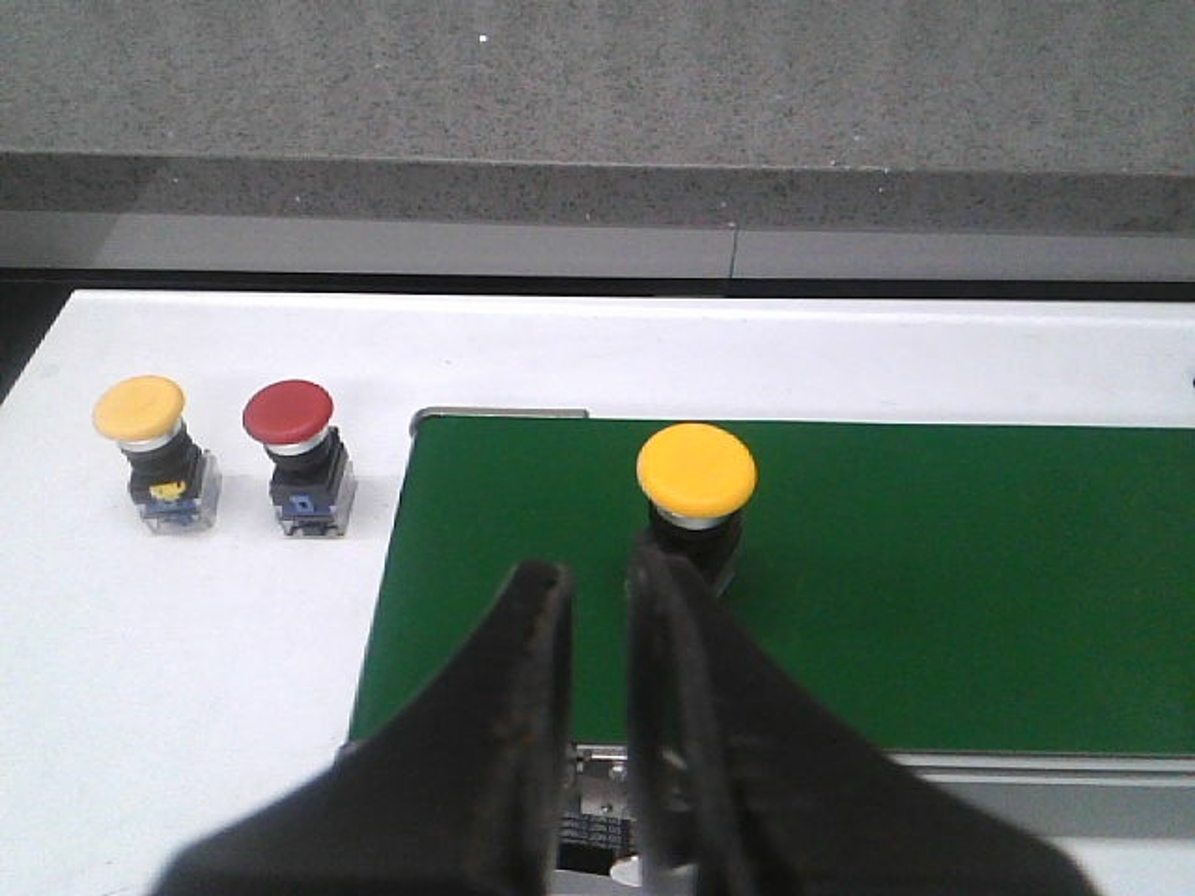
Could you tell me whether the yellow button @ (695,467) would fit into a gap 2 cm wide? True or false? False.
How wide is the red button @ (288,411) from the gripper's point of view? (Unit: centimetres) 3.7
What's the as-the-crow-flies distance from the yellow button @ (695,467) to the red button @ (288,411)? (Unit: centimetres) 19.7
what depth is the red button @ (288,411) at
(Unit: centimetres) 40.4
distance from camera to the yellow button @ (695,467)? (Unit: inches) 12.0
